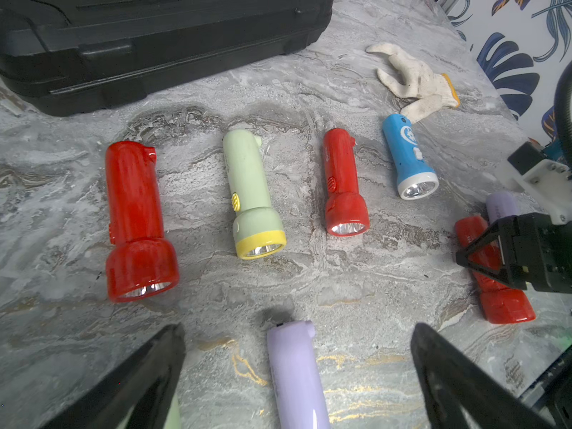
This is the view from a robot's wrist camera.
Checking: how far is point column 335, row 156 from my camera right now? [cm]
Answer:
About 27.2 centimeters from the camera.
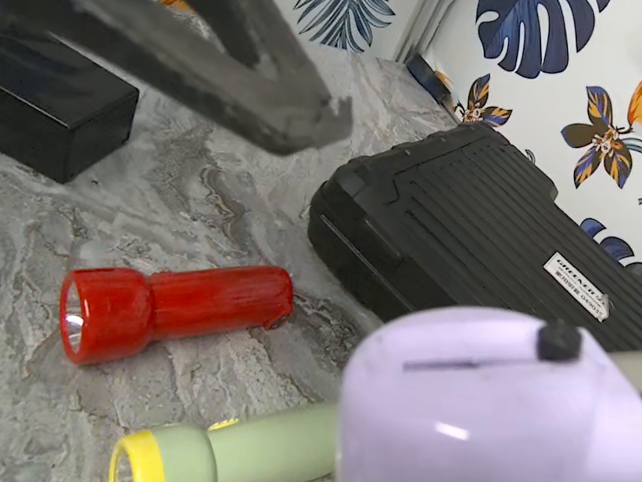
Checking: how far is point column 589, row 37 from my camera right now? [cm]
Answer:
About 61.2 centimeters from the camera.
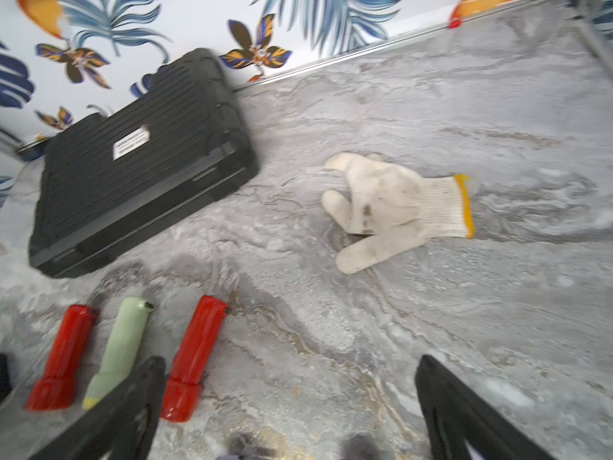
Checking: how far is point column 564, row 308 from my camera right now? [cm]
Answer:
About 25.9 centimeters from the camera.
